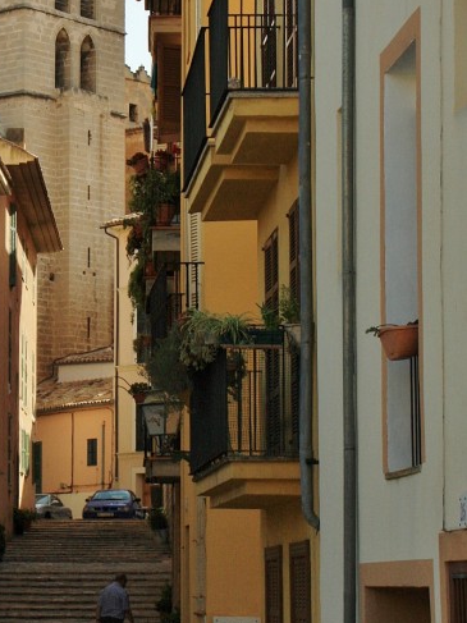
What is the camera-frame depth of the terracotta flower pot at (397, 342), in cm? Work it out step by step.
Edge pixels: (376, 335), (419, 335)
Actual size across the line of sight ≈ 21.7 cm
Size in pixels = 419 − 376 = 43 px
Focal length ≈ 2040 px
Distance = focal length × actual size ÷ size in pixels = 2040 × 21.7 ÷ 43 = 1029.5 cm
